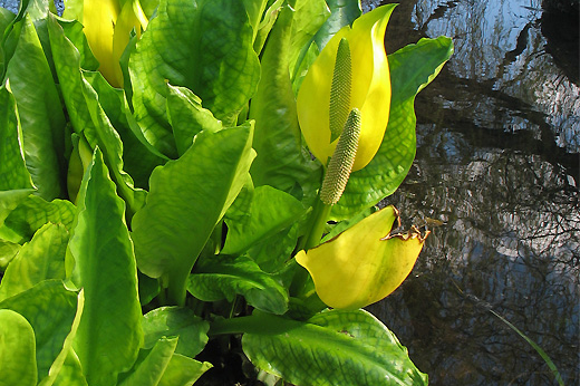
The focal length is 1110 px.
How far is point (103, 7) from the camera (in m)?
1.704
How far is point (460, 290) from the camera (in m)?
1.921
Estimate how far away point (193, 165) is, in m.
1.363
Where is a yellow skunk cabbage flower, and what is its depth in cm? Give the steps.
Position in the image: (348, 89)
Opposite edges: (325, 164), (377, 7)
Apparent size = √((377 − 325)² + (164 − 7)²) = 165 px
True size ≈ 20.6 cm
Distance from the camera = focal length × true size ÷ apparent size = 1110 × 20.6 ÷ 165 = 138.6 cm
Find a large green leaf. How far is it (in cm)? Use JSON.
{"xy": [104, 281], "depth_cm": 128.1}
